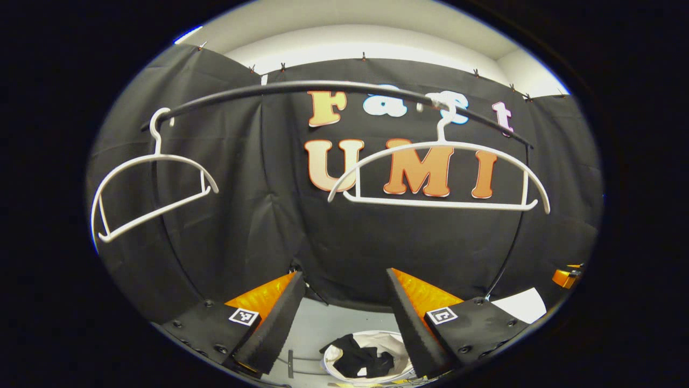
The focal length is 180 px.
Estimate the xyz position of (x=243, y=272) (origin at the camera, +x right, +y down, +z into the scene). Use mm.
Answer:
(-561, 484, 760)

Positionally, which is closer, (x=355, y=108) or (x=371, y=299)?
(x=355, y=108)

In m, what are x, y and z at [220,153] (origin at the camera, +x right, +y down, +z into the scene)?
(-0.598, -0.241, 0.660)

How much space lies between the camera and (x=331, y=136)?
87.3 cm

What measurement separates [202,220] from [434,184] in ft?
3.737

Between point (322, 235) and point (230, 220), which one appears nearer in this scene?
point (230, 220)

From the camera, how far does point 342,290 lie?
1120 mm

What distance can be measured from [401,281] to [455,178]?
86.3 cm

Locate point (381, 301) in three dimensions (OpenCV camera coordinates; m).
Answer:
(0.285, 0.891, 1.050)

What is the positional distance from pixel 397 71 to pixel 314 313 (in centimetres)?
197.8

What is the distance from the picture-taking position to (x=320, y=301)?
117.8cm

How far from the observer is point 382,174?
2.824 feet

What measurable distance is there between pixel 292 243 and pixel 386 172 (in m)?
0.765

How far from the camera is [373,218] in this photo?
3.099ft

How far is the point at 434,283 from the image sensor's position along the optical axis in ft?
2.856

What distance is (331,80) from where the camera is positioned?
2.697 feet

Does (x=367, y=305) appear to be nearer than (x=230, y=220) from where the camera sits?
No

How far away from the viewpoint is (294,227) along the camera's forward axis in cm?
106.7

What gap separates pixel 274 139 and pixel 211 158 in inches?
16.63

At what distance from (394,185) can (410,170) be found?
0.120m

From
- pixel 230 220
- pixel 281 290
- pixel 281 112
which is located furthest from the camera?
pixel 281 112

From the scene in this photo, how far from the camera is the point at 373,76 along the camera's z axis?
77.6 centimetres

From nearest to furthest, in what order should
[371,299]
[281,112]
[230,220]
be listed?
[230,220] → [281,112] → [371,299]
